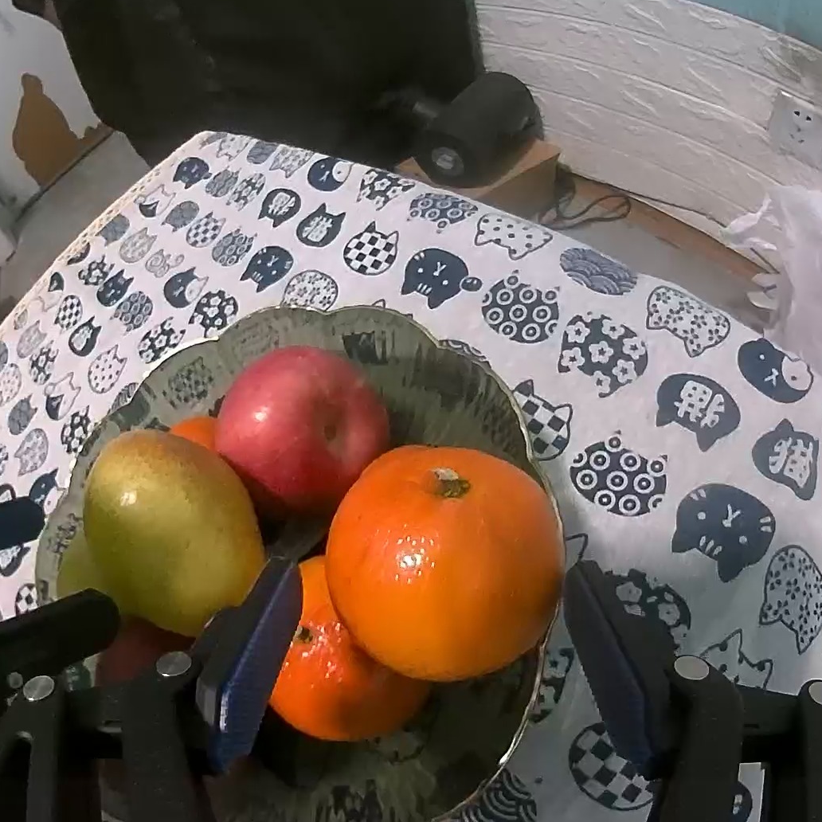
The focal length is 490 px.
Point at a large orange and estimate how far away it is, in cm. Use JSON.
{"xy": [444, 543], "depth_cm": 10.6}
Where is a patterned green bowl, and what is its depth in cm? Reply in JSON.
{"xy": [307, 809], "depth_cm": 15.7}
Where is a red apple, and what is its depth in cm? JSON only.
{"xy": [302, 421], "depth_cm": 17.1}
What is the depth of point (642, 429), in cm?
19.7
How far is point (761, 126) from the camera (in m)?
0.44
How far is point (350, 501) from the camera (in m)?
0.13
